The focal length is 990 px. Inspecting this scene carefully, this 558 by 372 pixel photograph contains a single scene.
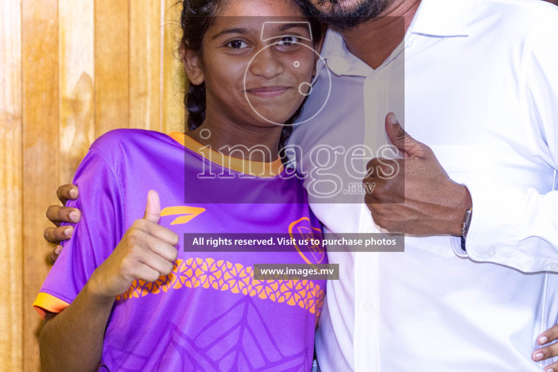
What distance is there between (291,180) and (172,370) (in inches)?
14.1

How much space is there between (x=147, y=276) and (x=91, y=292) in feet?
0.35

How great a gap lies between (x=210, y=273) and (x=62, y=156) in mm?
654

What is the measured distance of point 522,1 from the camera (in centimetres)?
148

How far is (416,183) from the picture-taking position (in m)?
1.37

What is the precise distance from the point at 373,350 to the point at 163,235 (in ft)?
1.25

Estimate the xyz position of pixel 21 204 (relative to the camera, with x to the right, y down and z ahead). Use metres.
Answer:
(-0.53, 0.04, 2.04)

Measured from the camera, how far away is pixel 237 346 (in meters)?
1.49

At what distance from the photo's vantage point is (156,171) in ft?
5.08

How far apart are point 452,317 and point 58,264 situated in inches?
23.6

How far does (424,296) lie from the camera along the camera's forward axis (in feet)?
4.88

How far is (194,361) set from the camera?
1489 millimetres

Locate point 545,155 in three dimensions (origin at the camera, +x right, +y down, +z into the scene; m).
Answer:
(0.40, -0.05, 1.49)

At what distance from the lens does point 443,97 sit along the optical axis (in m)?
1.50

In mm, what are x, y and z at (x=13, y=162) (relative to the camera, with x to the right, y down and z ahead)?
(-539, -48, 2032)

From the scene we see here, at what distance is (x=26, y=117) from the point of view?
2.02 metres

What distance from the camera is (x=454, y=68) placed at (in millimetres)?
1496

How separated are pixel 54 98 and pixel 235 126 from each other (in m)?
0.57
